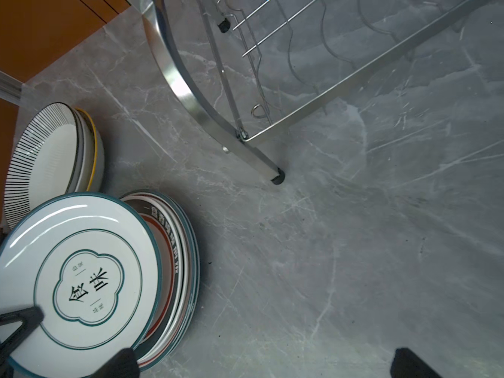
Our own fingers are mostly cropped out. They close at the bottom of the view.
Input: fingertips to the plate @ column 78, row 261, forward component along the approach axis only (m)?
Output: 0.18 m
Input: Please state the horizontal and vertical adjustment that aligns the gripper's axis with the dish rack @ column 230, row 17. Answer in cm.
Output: left by 6 cm, up by 17 cm
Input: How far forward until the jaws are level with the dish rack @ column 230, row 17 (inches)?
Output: 14 in
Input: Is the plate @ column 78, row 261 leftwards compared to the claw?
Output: yes
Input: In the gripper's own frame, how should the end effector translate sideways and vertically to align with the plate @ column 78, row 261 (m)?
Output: left by 0.22 m, down by 0.08 m
